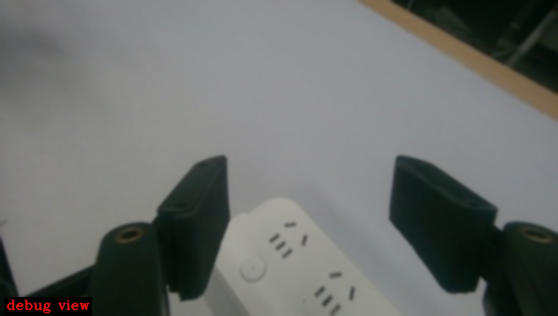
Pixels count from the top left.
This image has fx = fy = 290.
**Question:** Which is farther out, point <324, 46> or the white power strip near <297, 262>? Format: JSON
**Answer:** {"answer": "point <324, 46>"}

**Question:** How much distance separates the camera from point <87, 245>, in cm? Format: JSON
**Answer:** {"answer_cm": 20.0}

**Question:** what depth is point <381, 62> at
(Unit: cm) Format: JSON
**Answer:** {"answer_cm": 37.6}

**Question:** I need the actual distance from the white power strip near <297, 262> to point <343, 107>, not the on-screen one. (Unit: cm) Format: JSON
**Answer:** {"answer_cm": 19.3}

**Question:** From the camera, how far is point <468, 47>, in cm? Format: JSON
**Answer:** {"answer_cm": 42.4}

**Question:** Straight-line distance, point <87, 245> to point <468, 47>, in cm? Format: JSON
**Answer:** {"answer_cm": 52.5}

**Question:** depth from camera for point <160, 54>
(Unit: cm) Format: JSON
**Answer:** {"answer_cm": 33.7}

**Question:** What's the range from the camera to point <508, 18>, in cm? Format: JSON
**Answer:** {"answer_cm": 153.9}

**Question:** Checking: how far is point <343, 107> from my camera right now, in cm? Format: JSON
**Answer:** {"answer_cm": 31.5}

